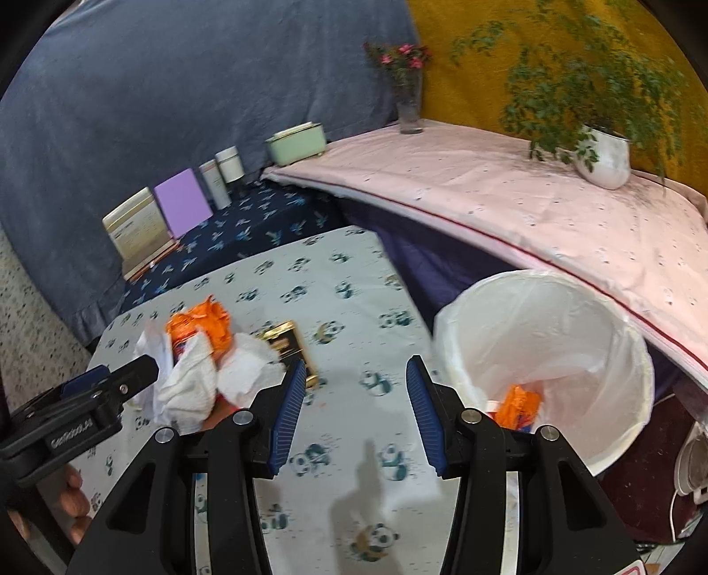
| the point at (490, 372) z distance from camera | 39.1 centimeters. |
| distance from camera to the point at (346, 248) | 44.3 centimeters. |
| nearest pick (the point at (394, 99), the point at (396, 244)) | The point at (396, 244). |
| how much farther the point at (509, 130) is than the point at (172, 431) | 45.2 centimeters. |
